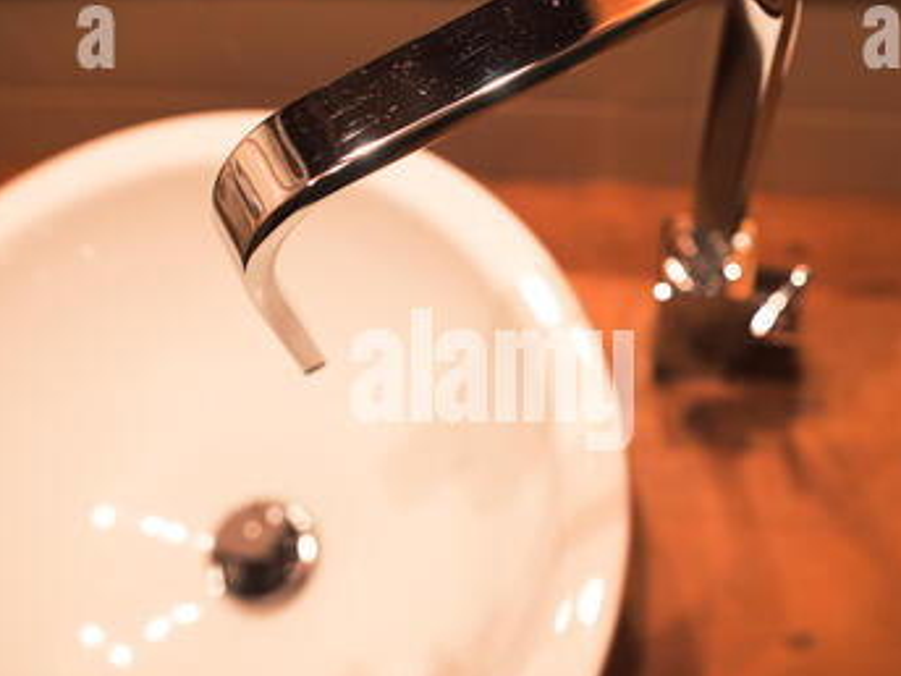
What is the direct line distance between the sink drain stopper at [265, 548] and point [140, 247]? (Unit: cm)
About 18.5 cm apart.
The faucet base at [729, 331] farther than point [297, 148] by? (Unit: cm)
The faucet base at [729, 331] is 23.9 cm farther back.
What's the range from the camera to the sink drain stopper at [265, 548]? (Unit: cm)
The depth is 69.0 cm.
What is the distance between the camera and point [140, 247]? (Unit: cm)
Close to 70.1 cm.
